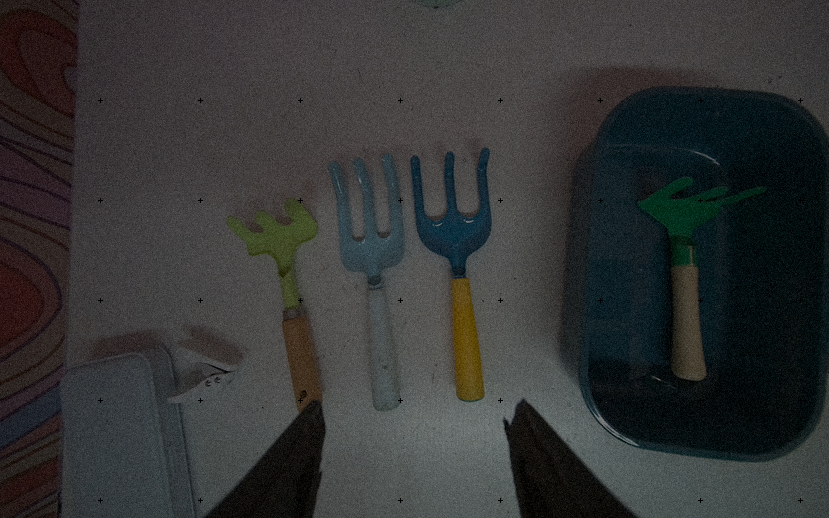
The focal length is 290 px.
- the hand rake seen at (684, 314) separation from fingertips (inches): 11
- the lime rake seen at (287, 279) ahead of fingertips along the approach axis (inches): 7
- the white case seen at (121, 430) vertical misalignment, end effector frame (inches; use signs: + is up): -6
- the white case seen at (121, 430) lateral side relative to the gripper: left
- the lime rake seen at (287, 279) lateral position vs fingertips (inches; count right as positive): -5
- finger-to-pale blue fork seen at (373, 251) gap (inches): 8
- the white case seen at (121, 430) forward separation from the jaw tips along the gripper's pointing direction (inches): 4
